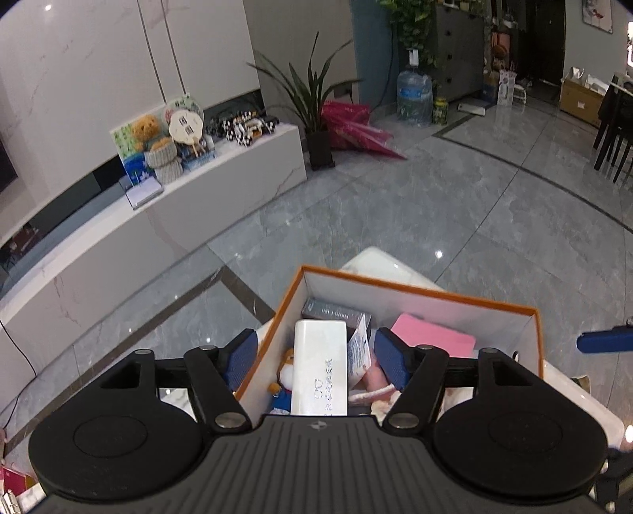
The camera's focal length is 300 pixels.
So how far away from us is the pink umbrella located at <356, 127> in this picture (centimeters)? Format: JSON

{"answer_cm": 144.8}

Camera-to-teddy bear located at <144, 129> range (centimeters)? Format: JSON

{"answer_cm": 93.2}

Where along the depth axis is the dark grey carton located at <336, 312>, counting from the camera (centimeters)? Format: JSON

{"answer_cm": 36.9}

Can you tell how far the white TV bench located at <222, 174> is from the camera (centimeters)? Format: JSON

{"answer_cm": 114.6}

